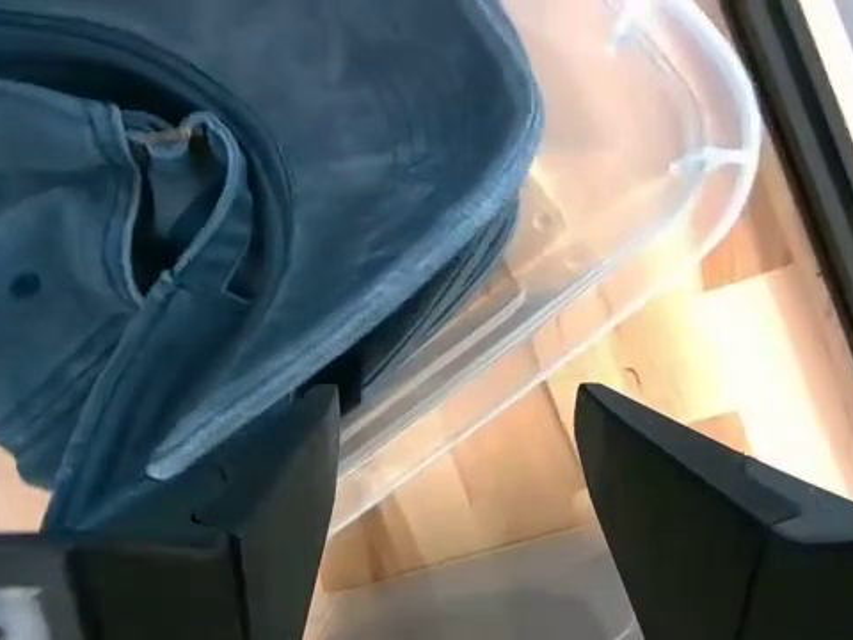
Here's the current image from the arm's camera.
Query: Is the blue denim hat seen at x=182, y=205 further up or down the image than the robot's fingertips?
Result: Up.
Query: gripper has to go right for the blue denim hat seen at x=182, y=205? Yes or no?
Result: No.
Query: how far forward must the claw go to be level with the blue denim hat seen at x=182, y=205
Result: 8.6 centimeters.
